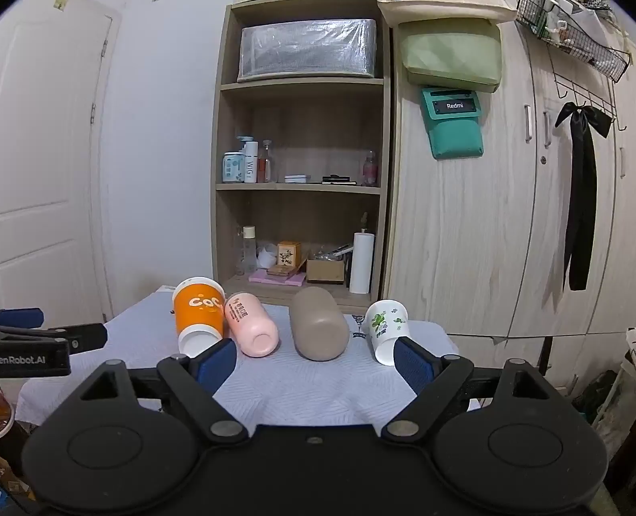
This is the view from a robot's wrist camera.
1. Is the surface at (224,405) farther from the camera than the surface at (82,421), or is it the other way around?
The surface at (224,405)
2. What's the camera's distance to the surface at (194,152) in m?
1.134 meters
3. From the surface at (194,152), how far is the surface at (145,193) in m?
0.323 meters
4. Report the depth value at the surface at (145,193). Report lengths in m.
1.203 meters
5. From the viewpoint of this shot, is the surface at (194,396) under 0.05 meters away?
No
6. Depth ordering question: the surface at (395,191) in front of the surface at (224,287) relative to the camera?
Yes
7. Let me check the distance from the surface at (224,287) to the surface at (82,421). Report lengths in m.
0.859 meters
